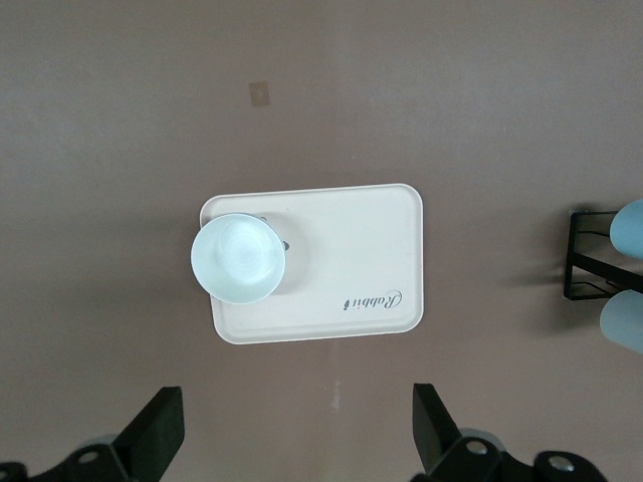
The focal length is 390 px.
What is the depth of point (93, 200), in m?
0.528
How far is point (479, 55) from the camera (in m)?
0.504
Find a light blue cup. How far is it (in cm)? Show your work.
Pixel: (237, 248)
Edge pixels: (191, 258), (284, 258)
Size in the image = 284 − 191 = 93 px
Real size ≈ 11.8 cm
Distance from the camera = focal length × real size / size in the image = 390 × 11.8 / 93 = 49.5 cm
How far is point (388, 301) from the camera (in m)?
0.574
